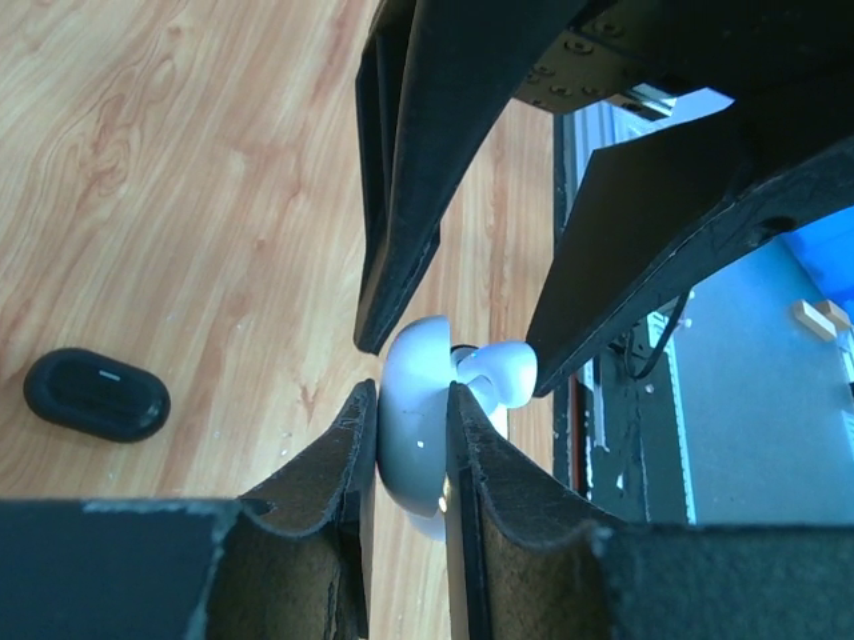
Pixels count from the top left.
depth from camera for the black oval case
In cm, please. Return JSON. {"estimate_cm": 28.0}
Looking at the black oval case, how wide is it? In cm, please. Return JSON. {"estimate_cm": 3.8}
